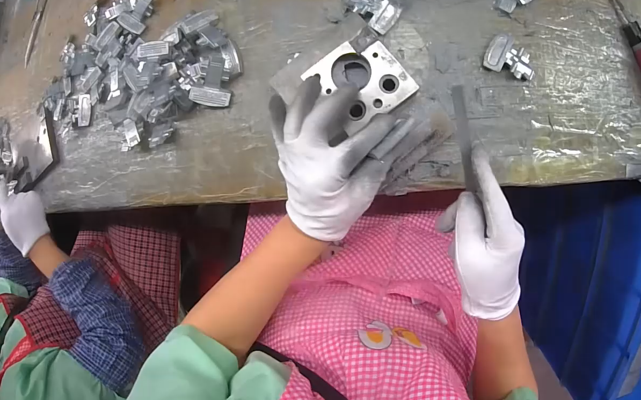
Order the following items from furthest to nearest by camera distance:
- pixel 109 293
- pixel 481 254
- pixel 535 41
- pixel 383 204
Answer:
pixel 383 204
pixel 109 293
pixel 535 41
pixel 481 254

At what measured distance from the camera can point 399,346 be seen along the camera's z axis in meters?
0.263

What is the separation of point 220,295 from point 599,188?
710 millimetres

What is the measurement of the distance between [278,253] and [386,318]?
0.481ft

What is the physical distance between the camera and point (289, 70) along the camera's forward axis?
0.329m

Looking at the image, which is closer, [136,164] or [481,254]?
[481,254]

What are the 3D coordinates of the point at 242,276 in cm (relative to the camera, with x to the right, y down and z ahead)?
(-7.6, 7.4, 30.7)

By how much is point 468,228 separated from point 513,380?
0.197m

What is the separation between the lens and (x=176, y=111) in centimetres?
37.7

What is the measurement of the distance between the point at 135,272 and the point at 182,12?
499 mm

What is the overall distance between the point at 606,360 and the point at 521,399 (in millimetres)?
392

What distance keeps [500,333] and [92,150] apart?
59.0cm

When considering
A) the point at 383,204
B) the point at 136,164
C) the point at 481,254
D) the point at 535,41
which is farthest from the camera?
the point at 383,204

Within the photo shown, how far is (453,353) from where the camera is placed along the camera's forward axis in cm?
34.5

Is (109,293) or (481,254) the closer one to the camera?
(481,254)

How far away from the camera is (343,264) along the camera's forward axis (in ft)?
1.345

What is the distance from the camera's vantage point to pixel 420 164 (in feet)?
1.100

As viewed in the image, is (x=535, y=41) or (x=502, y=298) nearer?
(x=502, y=298)

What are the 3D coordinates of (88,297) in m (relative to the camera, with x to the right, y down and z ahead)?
(-0.373, 0.155, 0.413)

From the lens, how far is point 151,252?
0.611 metres

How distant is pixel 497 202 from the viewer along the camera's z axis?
0.786ft

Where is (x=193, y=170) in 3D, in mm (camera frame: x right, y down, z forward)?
(-156, -35, 384)

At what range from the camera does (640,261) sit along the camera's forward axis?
360 millimetres
